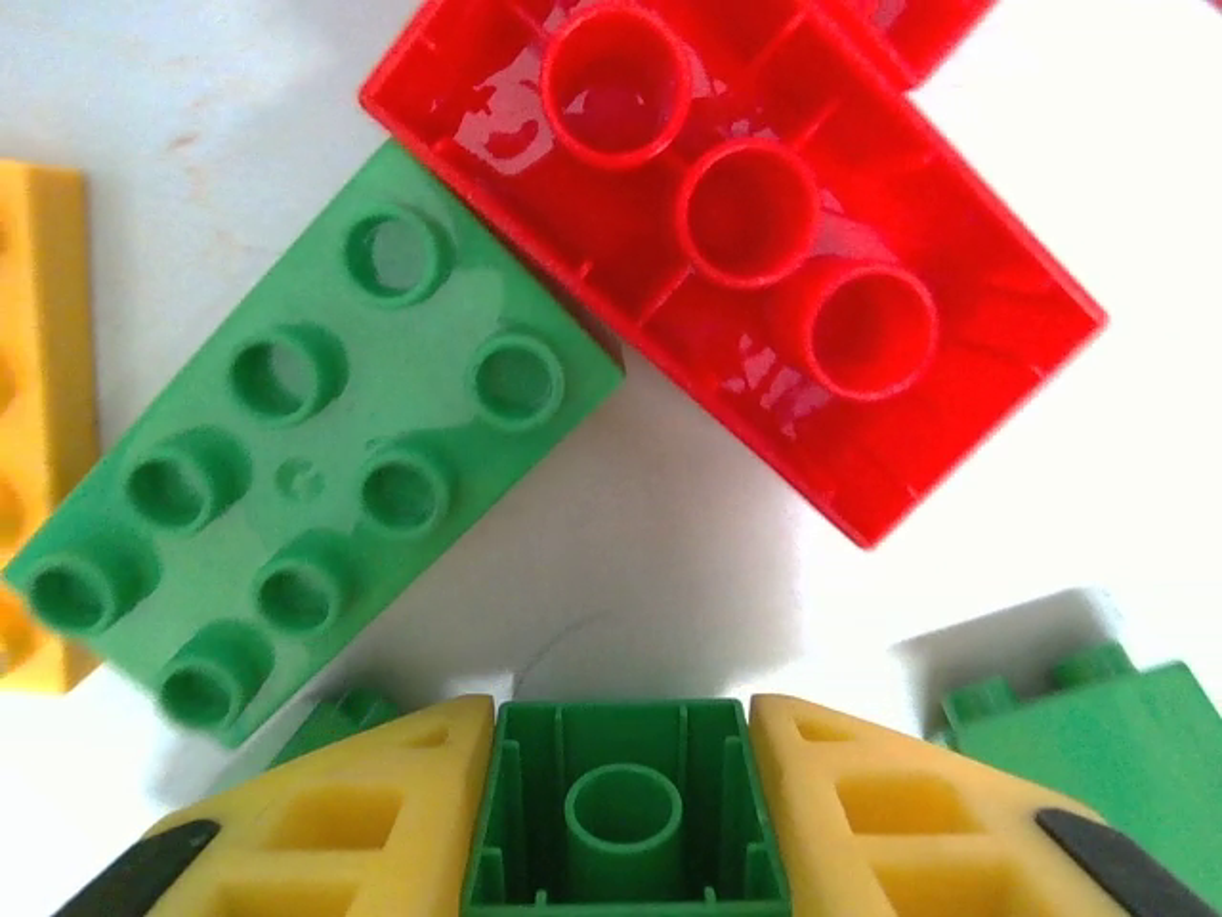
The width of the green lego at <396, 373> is 1.2 in.
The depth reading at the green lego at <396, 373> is 2.9 in.
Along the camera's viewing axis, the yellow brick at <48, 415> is 3.3 in out.
